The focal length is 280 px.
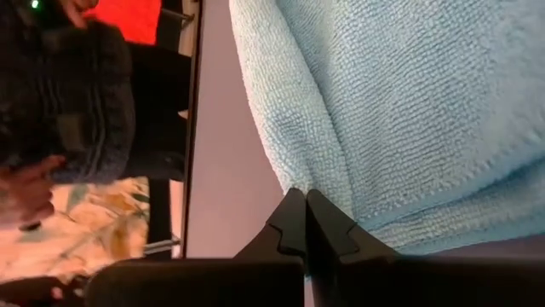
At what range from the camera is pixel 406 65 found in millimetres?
113

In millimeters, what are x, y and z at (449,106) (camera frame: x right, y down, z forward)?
(66, -18, 103)

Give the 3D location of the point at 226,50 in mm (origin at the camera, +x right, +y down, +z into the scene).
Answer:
(-37, -81, 213)

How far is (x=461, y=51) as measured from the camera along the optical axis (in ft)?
0.330

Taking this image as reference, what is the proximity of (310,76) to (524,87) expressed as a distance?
3.31 inches

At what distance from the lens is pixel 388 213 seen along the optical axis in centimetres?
11.4

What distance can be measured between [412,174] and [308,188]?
0.042m

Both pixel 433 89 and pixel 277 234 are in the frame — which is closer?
pixel 277 234

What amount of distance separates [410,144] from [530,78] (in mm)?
41

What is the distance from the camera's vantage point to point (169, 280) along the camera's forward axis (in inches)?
1.38

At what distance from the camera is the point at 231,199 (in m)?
0.195

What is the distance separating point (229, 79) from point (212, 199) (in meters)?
0.091

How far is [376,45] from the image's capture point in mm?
122

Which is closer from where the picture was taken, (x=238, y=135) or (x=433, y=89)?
(x=433, y=89)

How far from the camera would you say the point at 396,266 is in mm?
39

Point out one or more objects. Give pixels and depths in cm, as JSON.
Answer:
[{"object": "cloth", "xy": [409, 111], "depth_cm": 11.2}]

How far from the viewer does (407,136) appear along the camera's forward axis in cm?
11.2

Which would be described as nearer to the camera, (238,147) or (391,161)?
(391,161)
